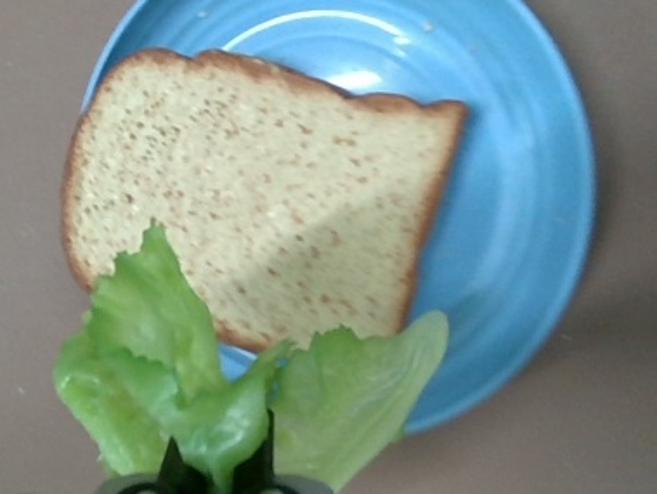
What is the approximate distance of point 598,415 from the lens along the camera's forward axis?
277 millimetres

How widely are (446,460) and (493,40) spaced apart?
6.80 inches

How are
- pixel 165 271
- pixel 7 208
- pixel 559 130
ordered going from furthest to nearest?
pixel 7 208, pixel 559 130, pixel 165 271

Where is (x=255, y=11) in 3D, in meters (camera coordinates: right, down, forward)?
(-0.029, -0.093, 0.258)

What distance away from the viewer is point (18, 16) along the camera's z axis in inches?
11.65

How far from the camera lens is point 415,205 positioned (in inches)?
9.79

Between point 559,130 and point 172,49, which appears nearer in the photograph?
point 559,130

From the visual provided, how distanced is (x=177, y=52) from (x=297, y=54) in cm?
4.7

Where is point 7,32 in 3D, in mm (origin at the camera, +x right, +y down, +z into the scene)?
(-151, -101, 299)

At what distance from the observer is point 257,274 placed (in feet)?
0.845

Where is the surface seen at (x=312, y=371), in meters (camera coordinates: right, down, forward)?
(-0.004, 0.028, 0.153)

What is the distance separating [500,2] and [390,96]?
4.9cm

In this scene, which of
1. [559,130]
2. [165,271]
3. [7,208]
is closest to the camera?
[165,271]

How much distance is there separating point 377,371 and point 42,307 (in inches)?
8.93

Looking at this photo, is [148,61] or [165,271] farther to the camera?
[148,61]

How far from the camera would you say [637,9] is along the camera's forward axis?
0.242 m

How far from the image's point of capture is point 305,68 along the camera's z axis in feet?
0.865

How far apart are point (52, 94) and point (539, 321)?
232mm

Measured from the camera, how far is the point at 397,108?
244mm

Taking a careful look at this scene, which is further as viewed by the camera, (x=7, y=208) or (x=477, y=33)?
(x=7, y=208)

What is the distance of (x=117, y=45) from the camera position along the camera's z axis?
0.259 meters

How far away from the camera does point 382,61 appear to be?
25.8 centimetres

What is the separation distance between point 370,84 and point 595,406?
0.155 meters
